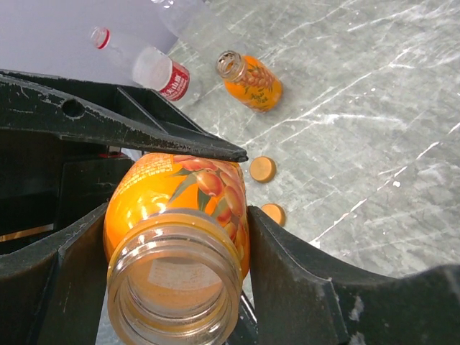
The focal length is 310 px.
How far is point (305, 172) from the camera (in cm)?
44.4
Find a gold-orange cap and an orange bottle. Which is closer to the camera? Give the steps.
Gold-orange cap: at (262, 168), depth ≈ 47.6 cm
Orange bottle: at (175, 233), depth ≈ 9.9 cm
Comparison: 9.9 < 47.6
Closer to the camera: orange bottle
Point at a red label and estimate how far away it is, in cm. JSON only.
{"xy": [173, 91], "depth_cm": 55.7}
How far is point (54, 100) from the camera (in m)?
0.129
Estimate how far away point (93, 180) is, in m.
0.186
